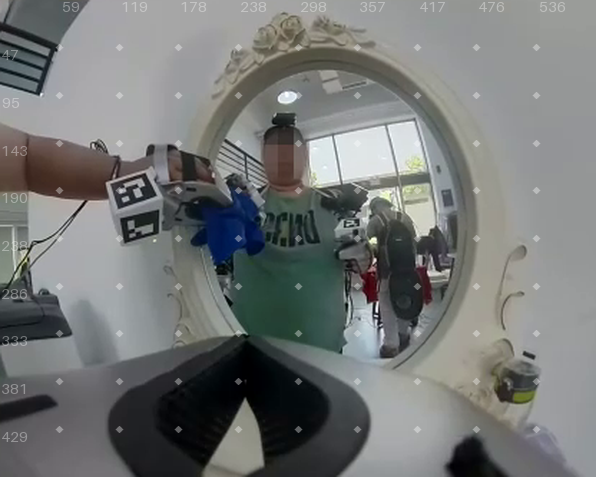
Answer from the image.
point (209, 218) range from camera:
323 mm
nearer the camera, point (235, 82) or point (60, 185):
point (60, 185)
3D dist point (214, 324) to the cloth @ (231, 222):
196 mm
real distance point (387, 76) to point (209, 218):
364 mm
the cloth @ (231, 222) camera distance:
334 mm
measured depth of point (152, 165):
248 mm
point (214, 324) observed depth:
366 mm
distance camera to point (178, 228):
377 mm
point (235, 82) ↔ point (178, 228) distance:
303 mm
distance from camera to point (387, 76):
293 mm
